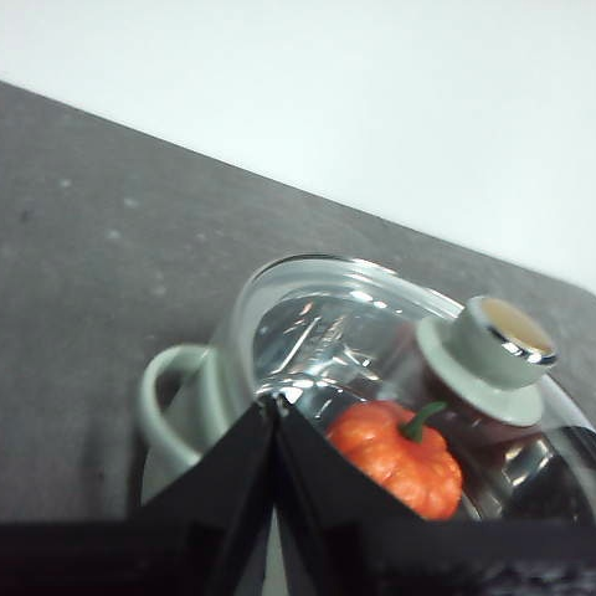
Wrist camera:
### For the orange pumpkin, what's the left/right correction for the gripper? No need to be exact.
That's 3 in right.

### In the camera's picture, would you move the gripper up or down to point at the orange pumpkin?
Down, in the image.

### How far in the gripper's pointing direction does the lid lie beyond the fingertips? No need to be exact.
About 9 in.

### How far past the fingertips, in the pointing direction, is the orange pumpkin? No need to be exact.
The orange pumpkin: 5 in.

